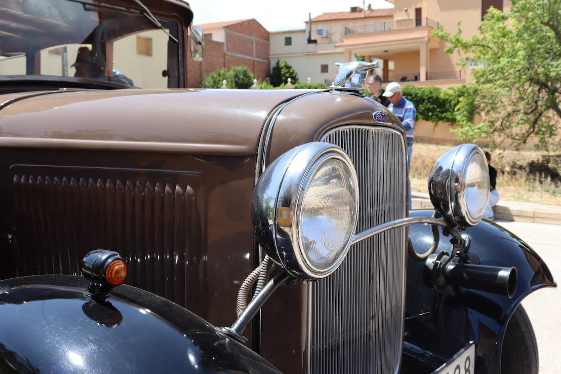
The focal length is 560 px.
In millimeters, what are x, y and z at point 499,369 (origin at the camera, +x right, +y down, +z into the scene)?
(845, 702, 2154)

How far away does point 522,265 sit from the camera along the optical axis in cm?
234

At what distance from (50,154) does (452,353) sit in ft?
5.41

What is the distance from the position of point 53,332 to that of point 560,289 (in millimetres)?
4409

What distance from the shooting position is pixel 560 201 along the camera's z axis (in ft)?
29.8

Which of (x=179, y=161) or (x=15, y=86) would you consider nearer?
(x=179, y=161)

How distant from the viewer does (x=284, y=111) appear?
5.16 ft

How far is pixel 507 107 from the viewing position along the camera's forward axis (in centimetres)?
1361

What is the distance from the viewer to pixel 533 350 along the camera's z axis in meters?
2.34

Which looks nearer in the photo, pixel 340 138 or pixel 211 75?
pixel 340 138

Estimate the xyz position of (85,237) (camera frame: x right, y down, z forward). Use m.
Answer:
(-0.62, 0.16, 1.80)

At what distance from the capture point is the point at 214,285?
1601 millimetres

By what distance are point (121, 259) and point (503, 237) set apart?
1.77 meters

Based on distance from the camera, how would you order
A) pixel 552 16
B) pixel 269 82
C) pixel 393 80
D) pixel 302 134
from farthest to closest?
pixel 269 82, pixel 393 80, pixel 552 16, pixel 302 134

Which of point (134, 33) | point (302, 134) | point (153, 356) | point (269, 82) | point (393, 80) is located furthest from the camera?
point (269, 82)

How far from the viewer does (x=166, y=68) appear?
3213mm

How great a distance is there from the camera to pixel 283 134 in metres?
1.52

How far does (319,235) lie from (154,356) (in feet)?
1.50

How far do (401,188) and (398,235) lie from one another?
0.56ft

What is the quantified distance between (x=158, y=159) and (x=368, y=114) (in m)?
0.64

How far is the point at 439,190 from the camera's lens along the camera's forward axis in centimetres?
208

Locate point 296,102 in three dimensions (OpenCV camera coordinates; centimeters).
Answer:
(5, -24, 161)

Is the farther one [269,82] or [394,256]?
[269,82]
